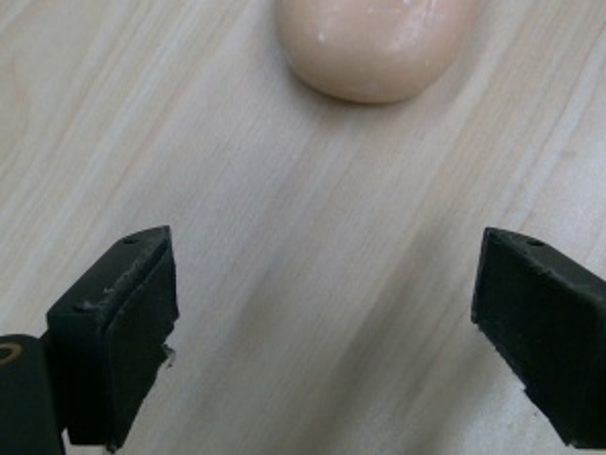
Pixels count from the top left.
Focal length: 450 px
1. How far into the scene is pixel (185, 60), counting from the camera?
Approximately 14.8 centimeters.
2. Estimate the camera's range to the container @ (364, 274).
I don't see any container in this image.
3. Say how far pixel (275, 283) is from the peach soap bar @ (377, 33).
About 7.4 centimeters apart.
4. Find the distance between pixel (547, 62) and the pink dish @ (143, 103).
I don't see a pink dish.
